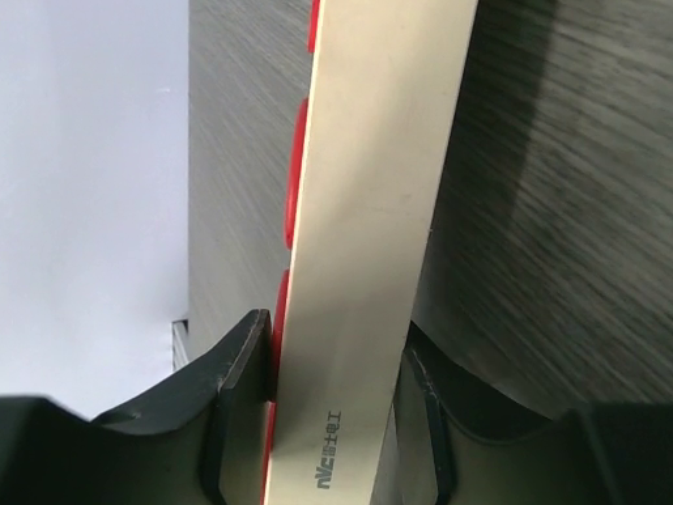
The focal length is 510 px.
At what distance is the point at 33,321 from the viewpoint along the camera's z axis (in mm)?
513

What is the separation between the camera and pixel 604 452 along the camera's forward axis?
3.4cm

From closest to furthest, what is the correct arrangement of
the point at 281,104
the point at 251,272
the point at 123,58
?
1. the point at 281,104
2. the point at 251,272
3. the point at 123,58

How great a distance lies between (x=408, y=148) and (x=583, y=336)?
5.4 centimetres

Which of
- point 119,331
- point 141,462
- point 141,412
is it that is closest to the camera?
point 141,462

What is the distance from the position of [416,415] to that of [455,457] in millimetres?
31

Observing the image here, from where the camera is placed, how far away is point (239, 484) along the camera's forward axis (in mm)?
87

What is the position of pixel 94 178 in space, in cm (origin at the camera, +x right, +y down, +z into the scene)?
(-21.0, -6.4, 44.7)

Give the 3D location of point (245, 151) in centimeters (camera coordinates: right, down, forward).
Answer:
(-5.0, -5.6, 28.3)

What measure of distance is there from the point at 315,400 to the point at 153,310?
0.49 meters

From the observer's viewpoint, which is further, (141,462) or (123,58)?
(123,58)

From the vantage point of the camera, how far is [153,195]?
477mm

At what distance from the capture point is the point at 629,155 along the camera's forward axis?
0.299 feet

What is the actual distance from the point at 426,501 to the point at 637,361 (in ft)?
0.16

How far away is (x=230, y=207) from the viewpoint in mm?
323

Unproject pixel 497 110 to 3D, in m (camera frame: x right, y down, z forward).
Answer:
(0.037, -0.033, 0.118)

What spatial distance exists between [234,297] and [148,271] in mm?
222

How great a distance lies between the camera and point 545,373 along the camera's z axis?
4.58 inches

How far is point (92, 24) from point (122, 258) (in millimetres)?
221

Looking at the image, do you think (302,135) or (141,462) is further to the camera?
(302,135)

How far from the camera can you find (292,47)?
210 mm

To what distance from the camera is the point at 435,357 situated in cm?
10.4
